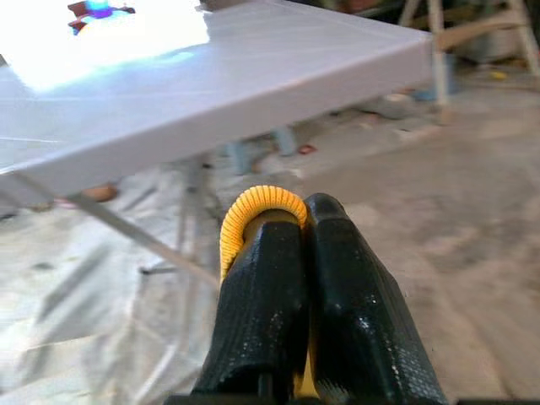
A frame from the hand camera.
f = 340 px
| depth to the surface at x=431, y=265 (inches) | 38.4 |
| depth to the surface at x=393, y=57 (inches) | 14.1 |
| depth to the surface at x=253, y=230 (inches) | 3.1 |
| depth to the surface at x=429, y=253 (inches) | 39.7 |
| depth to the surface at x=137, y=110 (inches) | 15.0 |
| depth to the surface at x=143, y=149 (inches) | 13.8 |
